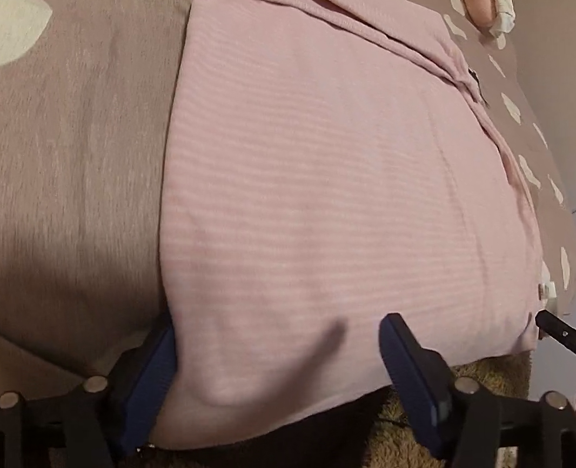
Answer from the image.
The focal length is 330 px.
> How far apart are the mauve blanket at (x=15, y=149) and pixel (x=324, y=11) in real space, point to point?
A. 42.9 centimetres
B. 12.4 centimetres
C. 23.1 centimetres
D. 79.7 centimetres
C
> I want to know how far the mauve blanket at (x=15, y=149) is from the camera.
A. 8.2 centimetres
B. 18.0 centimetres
A
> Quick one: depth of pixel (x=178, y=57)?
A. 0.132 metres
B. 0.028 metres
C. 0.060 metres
A
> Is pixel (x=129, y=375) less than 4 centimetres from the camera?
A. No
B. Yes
A
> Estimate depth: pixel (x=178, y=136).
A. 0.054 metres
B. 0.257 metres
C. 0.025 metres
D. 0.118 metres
D
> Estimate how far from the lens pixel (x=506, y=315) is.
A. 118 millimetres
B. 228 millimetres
B
